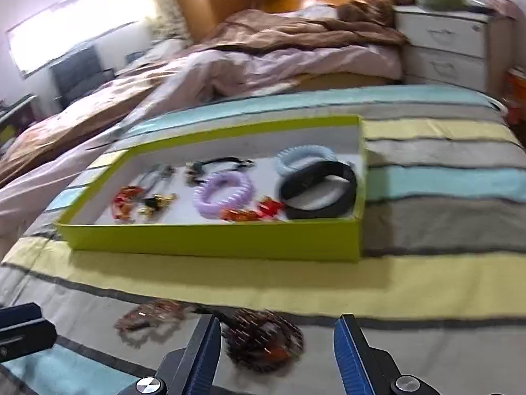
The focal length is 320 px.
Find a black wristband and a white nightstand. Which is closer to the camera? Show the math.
Black wristband: pixel (313, 174), depth ≈ 24.6 cm
White nightstand: pixel (454, 48), depth ≈ 88.4 cm
Depths: 24.6 < 88.4
Closer: black wristband
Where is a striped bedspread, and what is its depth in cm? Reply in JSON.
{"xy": [472, 285], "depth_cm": 15.8}
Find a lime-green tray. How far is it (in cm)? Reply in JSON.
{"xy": [319, 238], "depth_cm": 18.6}
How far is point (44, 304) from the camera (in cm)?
23.1
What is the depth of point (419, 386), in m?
0.074
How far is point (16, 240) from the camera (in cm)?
63.8
